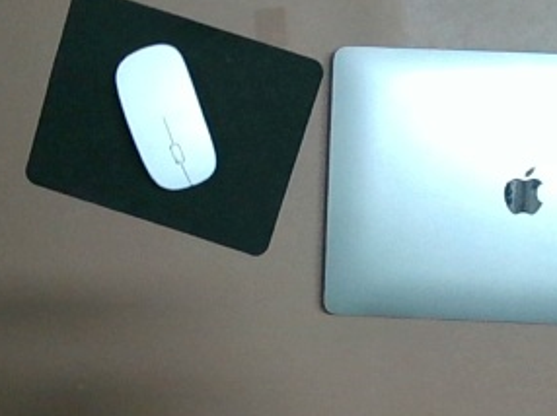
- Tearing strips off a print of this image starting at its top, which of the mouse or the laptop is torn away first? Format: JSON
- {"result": "the mouse"}
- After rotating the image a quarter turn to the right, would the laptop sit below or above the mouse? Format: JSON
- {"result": "below"}
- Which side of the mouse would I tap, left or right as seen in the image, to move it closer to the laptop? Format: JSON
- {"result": "left"}
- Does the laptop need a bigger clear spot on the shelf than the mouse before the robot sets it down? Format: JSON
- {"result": "yes"}
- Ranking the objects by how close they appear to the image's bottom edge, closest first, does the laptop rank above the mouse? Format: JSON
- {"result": "yes"}
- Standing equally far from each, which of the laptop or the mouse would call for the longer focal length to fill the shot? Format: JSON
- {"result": "the mouse"}
